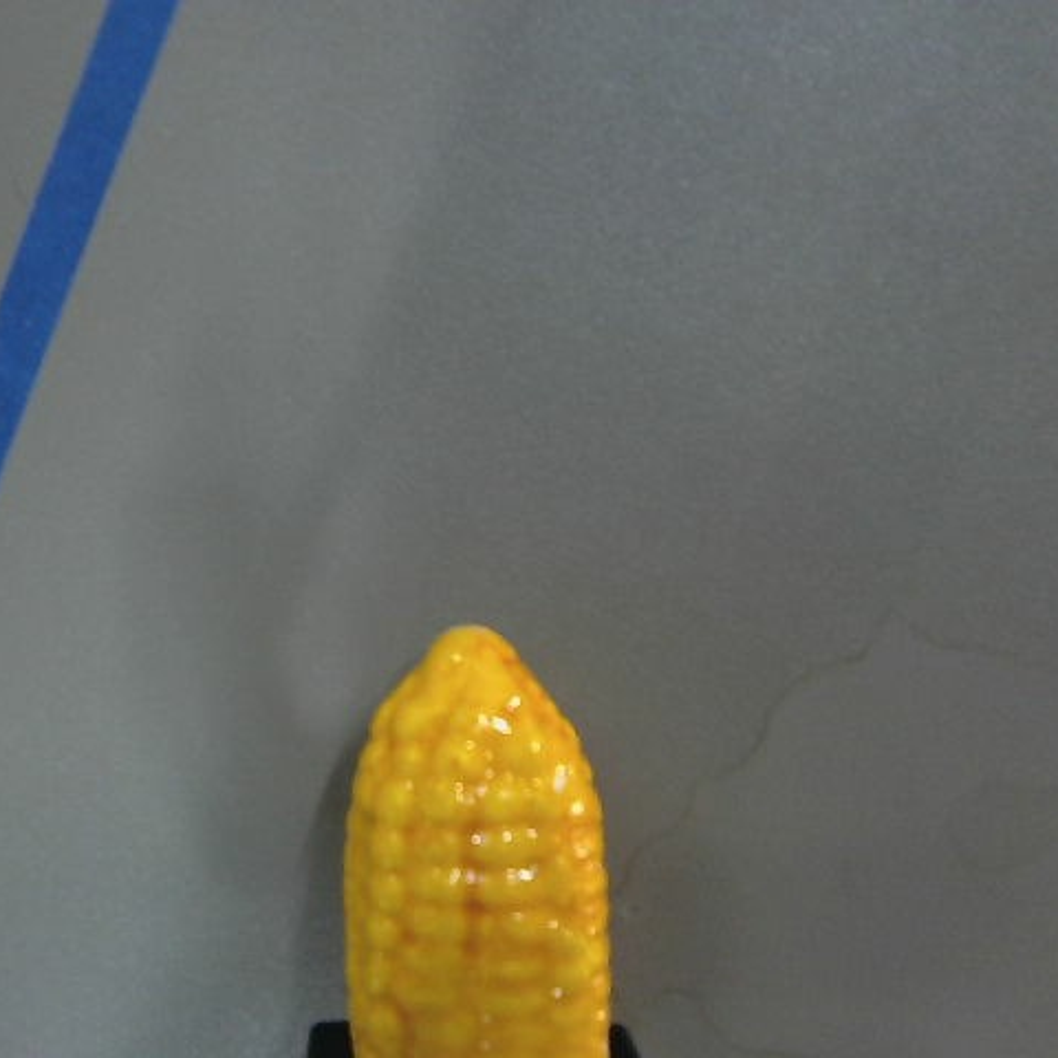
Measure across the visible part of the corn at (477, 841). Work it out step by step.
Physical size ≈ 3.3 cm
Edges: (347, 841), (602, 841)
Apparent size = 602 - 347 = 255 px
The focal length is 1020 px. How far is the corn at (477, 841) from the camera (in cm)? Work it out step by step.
Distance from the camera = focal length × physical size / apparent size = 1020 × 3.3 / 255 = 13.2 cm
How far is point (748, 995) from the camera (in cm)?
15.8
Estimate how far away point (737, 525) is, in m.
0.15
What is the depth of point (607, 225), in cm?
14.8
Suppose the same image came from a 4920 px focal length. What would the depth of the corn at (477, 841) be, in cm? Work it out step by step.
Distance from the camera = focal length × physical size / apparent size = 4920 × 3.3 / 255 = 63.7 cm
